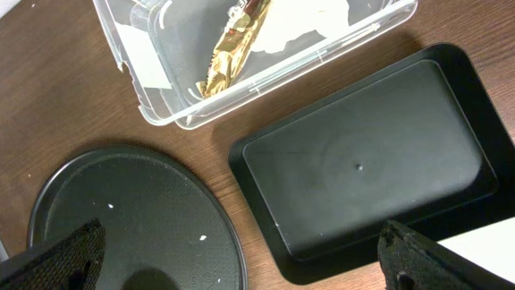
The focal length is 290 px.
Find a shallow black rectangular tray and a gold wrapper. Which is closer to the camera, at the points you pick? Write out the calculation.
Shallow black rectangular tray: at (396, 151), depth ≈ 33.4 cm
Gold wrapper: at (247, 13), depth ≈ 30.2 cm
Depths: 30.2 < 33.4
Answer: gold wrapper
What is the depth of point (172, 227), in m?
0.412
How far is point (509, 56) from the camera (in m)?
0.303
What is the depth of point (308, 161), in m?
0.361
